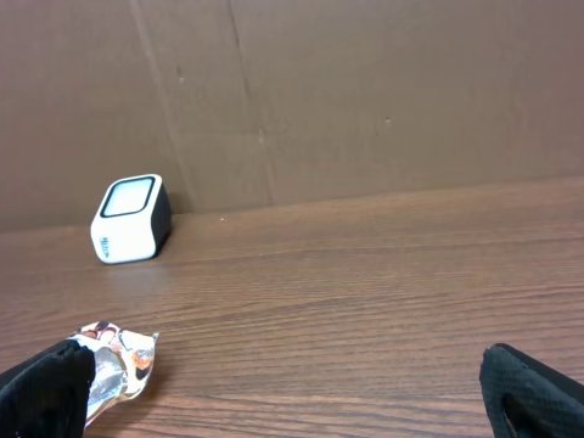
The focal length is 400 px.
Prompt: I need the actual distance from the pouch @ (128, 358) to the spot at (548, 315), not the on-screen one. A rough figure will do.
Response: Close to 361 mm.

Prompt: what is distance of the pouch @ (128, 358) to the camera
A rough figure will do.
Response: The pouch @ (128, 358) sits about 342 mm away.

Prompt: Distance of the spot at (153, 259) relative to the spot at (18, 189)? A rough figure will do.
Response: roughly 398 mm

